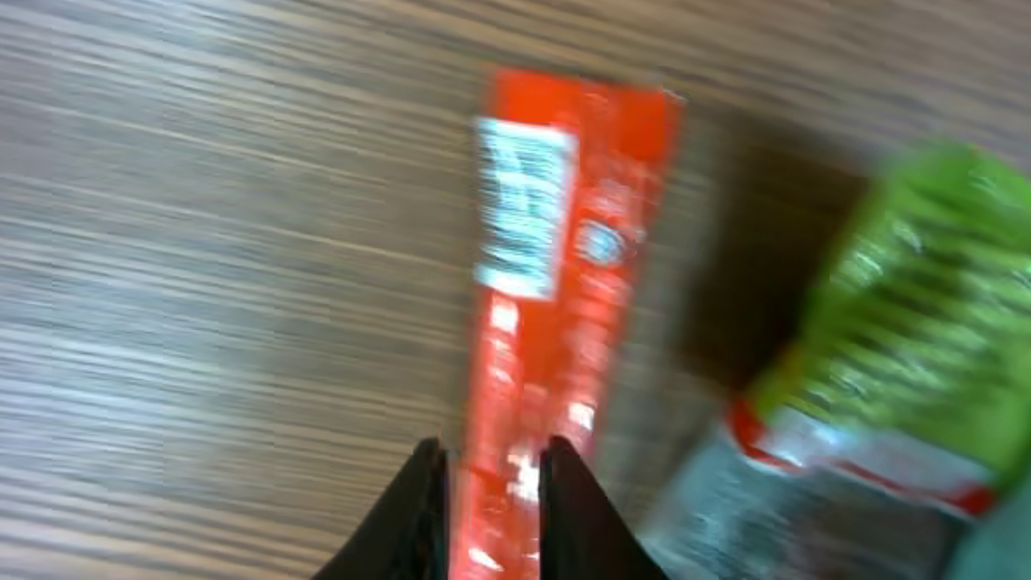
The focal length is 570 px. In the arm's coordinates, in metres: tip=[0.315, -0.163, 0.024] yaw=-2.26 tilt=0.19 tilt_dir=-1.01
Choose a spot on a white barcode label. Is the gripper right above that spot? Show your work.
White barcode label: at (523, 207)
Going straight down, the gripper lands at: (486, 404)
Error right in the picture ≈ 0.007 m
Error up in the picture ≈ 0.041 m
Picture right, in the arm's axes = (cos(yaw), sin(yaw)) = (cos(-2.26), sin(-2.26)) = (-0.636, -0.772)
Picture up, in the arm's axes = (-sin(yaw), cos(yaw)) = (0.772, -0.636)
Move = error right × picture right + error up × picture up = 0.007 × (-0.636, -0.772) + 0.041 × (0.772, -0.636) = (0.027, -0.031) m
Target = tip + move = (0.315, -0.163) + (0.027, -0.031) = (0.342, -0.194) m
Distance to move = √(0.027² + (-0.031)²) = 0.041 m
Lined up (within 0.02 m)? 0.041 ≥ 0.02, so no
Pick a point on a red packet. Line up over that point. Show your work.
Red packet: at (559, 285)
Going straight down, the gripper lands at: (486, 404)
Error right in the picture ≈ 0.014 m
Error up in the picture ≈ 0.026 m
Picture right, in the arm's axes = (cos(yaw), sin(yaw)) = (cos(-2.26), sin(-2.26)) = (-0.636, -0.772)
Picture up, in the arm's axes = (-sin(yaw), cos(yaw)) = (0.772, -0.636)
Move = error right × picture right + error up × picture up = 0.014 × (-0.636, -0.772) + 0.026 × (0.772, -0.636) = (0.011, -0.027) m
Target = tip + move = (0.315, -0.163) + (0.011, -0.027) = (0.326, -0.190) m
Distance to move = √(0.011² + (-0.027)²) = 0.029 m
Lined up to begin with (within 0.02 m)? 0.029 ≥ 0.02, so no
